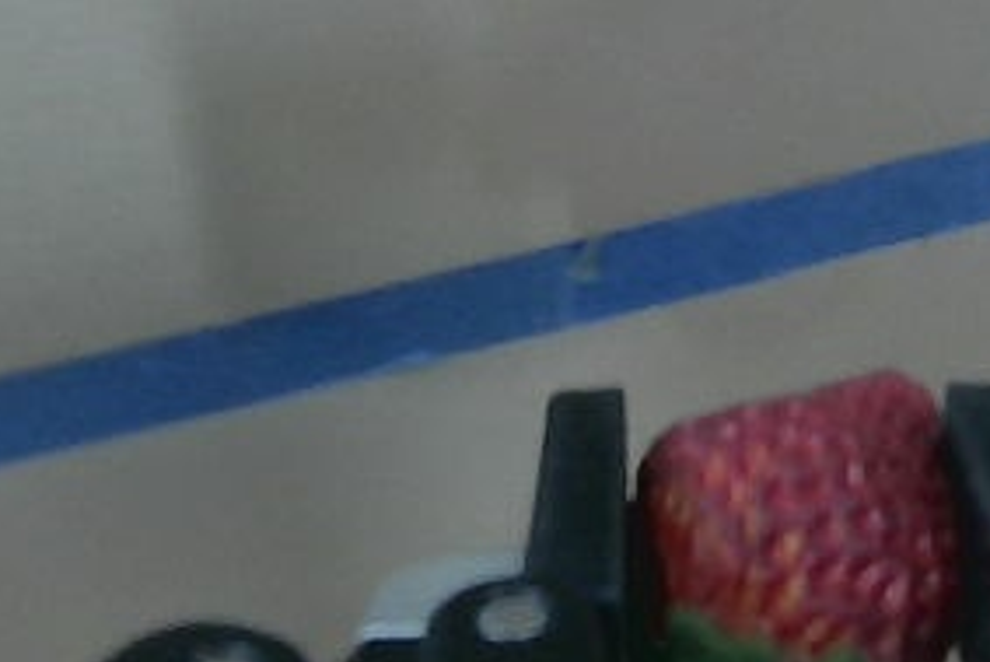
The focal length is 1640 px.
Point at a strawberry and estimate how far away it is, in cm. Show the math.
Pixel: (795, 520)
Opposite edges: (657, 580), (951, 585)
Apparent span = sqrt((951 - 657)^2 + (585 - 580)^2) = 294 px
True span: about 2.5 cm
Distance = focal length * true span / apparent span = 1640 * 2.5 / 294 = 13.9 cm
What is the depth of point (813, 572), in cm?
13.5
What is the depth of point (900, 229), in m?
0.218
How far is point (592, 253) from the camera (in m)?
0.212
